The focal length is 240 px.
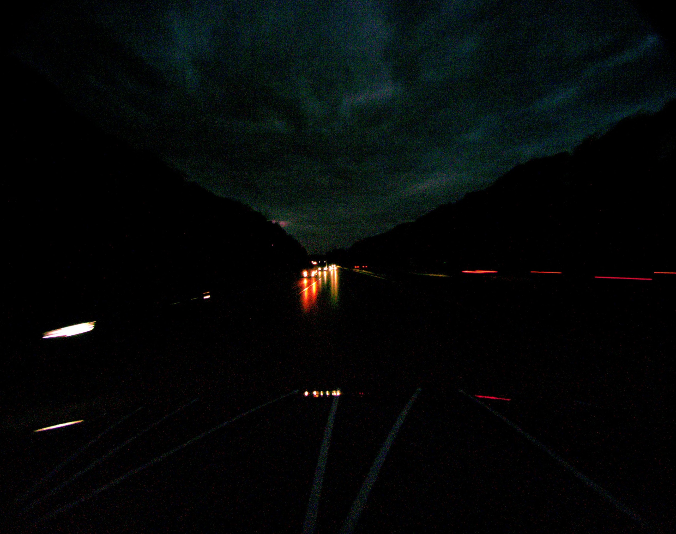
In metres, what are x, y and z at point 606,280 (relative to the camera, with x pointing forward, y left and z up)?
(14.59, -16.42, -0.69)

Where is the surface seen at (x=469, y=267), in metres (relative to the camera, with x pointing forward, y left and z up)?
(43.07, -23.56, 0.38)

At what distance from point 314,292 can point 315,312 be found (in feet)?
22.0

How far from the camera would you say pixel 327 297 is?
42.6 ft

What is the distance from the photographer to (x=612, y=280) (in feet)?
46.9

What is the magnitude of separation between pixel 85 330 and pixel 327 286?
16.0 metres

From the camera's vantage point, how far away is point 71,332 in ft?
12.2

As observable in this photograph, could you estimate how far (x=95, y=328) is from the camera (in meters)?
3.86

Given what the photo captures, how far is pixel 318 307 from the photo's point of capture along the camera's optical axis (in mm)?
9849

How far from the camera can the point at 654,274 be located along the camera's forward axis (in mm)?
12909

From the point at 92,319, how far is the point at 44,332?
1.74 feet

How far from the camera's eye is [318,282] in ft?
80.0

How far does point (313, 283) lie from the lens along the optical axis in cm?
2341

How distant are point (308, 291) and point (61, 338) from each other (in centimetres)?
1311

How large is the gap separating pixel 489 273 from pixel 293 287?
650 inches

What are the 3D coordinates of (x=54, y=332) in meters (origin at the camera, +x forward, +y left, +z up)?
(3.70, 4.44, -0.98)

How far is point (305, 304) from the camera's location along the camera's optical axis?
10.6m
